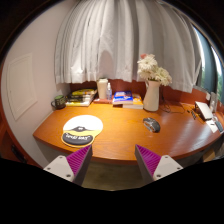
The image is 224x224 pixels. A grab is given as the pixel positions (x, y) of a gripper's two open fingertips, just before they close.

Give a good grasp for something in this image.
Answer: [[150, 131], [160, 126]]

